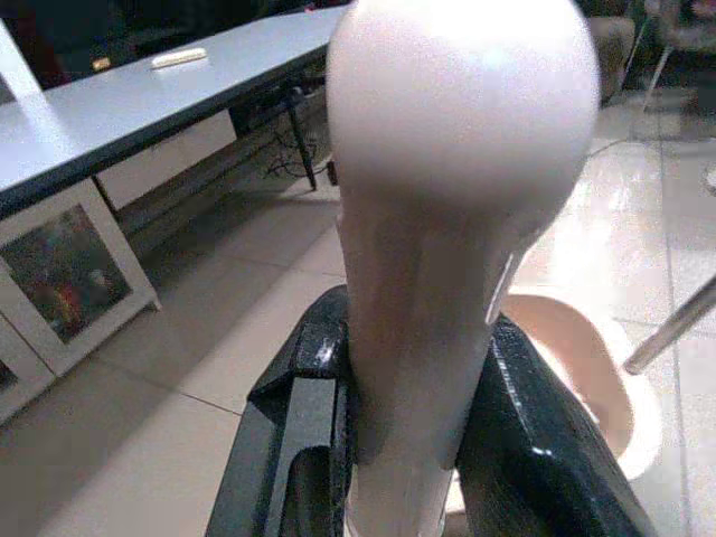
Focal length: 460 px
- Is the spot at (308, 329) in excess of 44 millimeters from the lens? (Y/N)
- Y
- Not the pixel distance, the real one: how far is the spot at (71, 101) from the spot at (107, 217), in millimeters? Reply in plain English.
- The vector from the spot at (71, 101) to the spot at (107, 217) has a length of 453 millimeters.
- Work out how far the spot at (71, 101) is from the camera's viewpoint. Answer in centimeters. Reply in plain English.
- The estimated depth of the spot at (71, 101) from the camera is 83.1 centimeters.
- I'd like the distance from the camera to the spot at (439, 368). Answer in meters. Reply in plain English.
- Along the camera's viewing axis, the spot at (439, 368) is 0.060 meters out.
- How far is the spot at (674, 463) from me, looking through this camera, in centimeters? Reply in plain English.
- The distance from the camera to the spot at (674, 463) is 77.5 centimeters.
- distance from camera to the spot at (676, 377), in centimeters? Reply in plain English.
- The z-distance from the camera to the spot at (676, 377) is 89.0 centimeters.
